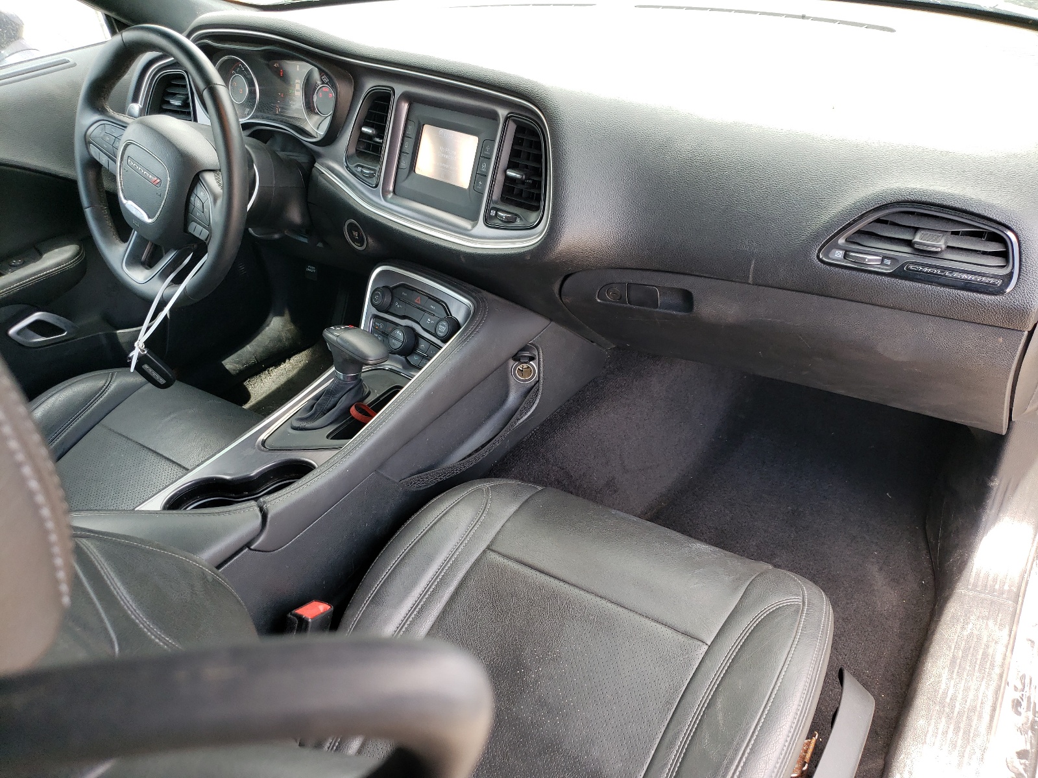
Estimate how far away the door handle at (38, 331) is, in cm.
138.7
